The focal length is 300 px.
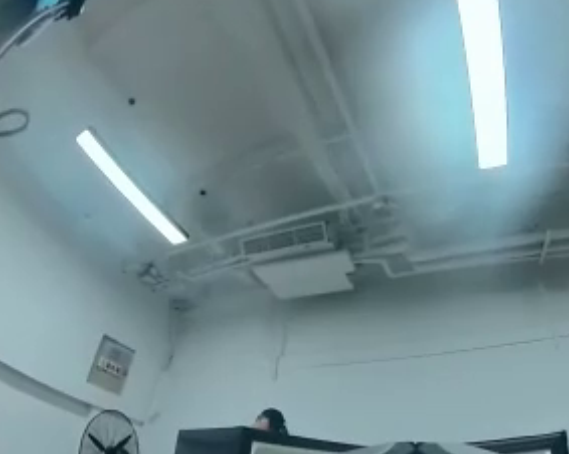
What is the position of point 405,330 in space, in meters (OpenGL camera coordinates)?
(1.079, -0.969, -2.580)

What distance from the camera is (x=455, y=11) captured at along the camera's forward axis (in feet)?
5.711

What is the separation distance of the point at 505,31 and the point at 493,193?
1.527 metres

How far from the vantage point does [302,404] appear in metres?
2.686

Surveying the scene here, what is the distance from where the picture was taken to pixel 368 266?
3.307 meters

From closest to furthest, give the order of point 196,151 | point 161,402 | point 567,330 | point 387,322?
point 567,330, point 387,322, point 196,151, point 161,402

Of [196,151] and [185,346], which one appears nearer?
[196,151]

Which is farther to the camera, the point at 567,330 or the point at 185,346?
the point at 185,346

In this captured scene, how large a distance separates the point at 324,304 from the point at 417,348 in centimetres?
121.8

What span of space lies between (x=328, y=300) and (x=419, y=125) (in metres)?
2.050

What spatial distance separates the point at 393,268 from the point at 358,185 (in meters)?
0.896

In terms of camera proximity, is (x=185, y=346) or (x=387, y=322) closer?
(x=387, y=322)

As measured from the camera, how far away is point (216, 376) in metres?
3.537

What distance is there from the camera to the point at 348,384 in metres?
2.549

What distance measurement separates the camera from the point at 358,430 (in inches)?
87.02

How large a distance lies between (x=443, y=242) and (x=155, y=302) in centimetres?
383.8

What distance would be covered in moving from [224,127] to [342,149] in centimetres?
104.9

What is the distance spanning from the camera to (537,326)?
1836 millimetres

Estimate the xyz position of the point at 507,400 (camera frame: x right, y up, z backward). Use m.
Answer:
(1.623, -1.348, -1.626)

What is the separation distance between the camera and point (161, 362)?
4194 millimetres

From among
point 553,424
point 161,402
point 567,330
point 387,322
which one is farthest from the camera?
point 161,402

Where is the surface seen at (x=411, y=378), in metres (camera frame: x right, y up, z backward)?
(1.010, -1.314, -2.241)

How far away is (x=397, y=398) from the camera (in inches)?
86.57
